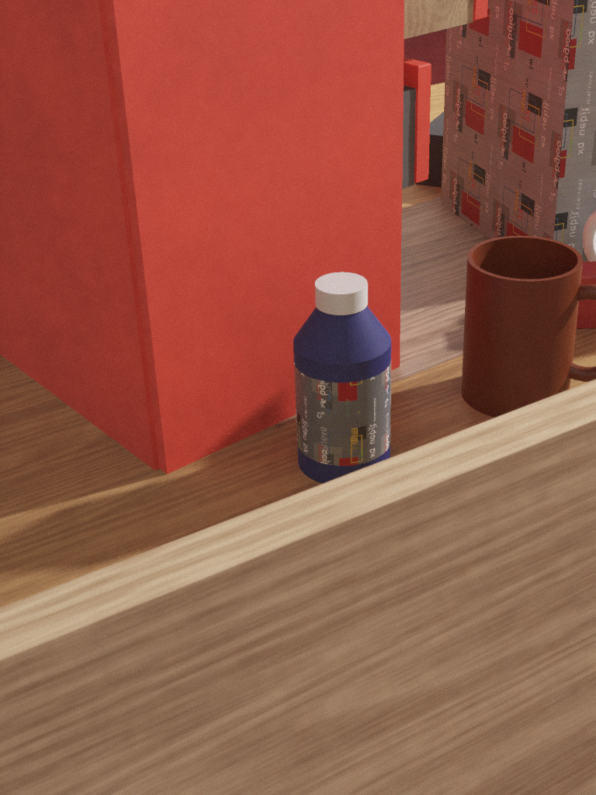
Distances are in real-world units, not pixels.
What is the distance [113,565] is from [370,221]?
449 mm

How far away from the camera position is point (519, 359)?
70.9 cm

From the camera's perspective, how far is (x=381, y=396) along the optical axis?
65.4cm

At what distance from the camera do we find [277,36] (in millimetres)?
622

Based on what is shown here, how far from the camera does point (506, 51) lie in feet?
2.957

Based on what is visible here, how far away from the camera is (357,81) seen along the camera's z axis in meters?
0.672

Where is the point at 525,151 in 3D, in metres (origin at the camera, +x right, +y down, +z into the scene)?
(0.185, -0.199, 0.905)

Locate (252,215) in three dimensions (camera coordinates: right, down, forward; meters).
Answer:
(-0.027, -0.107, 0.659)

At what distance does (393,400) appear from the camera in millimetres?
759

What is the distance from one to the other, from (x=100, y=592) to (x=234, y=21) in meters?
0.389

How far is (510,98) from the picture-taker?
0.911 m

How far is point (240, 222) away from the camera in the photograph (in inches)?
25.78

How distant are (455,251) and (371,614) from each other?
657 millimetres

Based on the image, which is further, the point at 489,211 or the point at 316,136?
the point at 489,211

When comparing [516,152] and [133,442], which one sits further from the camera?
[516,152]

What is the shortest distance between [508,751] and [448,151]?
2.307 feet

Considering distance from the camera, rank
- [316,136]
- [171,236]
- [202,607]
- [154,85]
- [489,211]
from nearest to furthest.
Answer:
[202,607] → [154,85] → [171,236] → [316,136] → [489,211]
